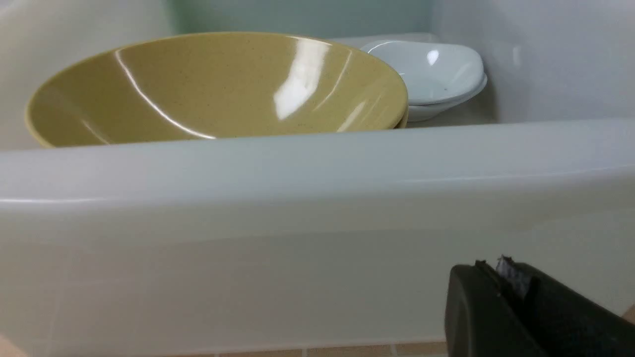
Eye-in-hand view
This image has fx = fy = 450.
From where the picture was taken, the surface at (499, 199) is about 14 cm away.
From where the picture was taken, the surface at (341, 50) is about 34 cm away.
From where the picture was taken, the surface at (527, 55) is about 36 cm away.
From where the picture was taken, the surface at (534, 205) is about 14 cm away.
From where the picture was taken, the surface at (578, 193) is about 14 cm away.
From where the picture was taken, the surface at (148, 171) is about 14 cm away.
